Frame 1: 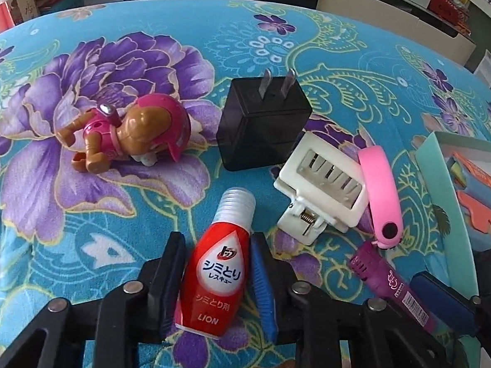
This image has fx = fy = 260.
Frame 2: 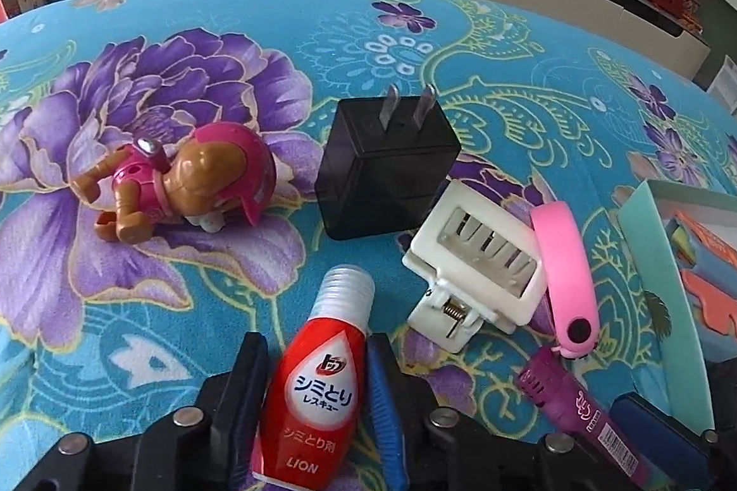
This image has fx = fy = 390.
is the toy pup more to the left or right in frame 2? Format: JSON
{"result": "left"}
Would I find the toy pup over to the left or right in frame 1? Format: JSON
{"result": "left"}
